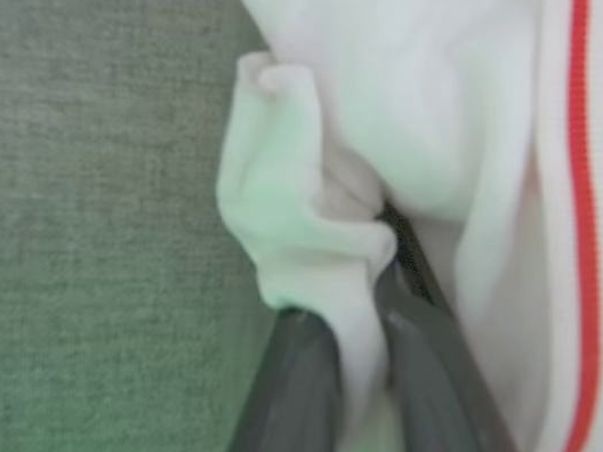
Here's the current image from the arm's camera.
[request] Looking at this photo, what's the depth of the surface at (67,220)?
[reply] 8.4 centimetres
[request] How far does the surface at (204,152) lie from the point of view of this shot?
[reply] 8.3 centimetres
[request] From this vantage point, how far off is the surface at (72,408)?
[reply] 8.8 centimetres
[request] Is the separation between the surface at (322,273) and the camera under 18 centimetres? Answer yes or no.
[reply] Yes
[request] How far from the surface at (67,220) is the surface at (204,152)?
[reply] 2.1 centimetres
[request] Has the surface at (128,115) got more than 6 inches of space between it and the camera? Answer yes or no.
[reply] No
